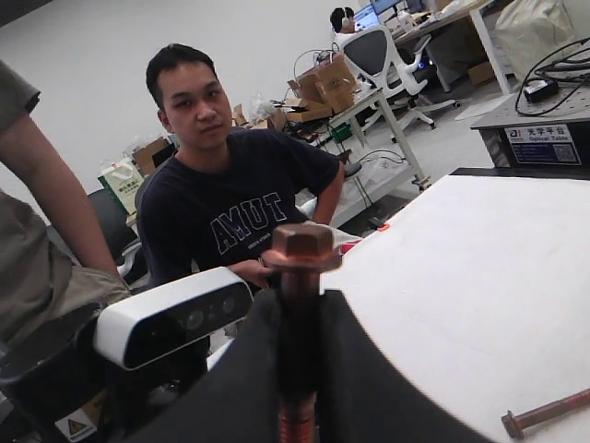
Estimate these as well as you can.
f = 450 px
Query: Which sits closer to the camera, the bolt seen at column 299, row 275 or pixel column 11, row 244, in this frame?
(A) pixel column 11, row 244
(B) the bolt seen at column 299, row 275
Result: (B) the bolt seen at column 299, row 275
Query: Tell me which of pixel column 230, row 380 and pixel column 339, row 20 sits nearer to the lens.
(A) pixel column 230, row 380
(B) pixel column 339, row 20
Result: (A) pixel column 230, row 380
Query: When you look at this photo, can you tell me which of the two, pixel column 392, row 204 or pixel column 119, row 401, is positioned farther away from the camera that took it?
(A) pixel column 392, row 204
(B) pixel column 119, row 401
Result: (A) pixel column 392, row 204
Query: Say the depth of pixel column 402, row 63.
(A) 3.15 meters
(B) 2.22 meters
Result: (A) 3.15 meters
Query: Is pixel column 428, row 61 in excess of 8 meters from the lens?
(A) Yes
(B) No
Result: (B) No
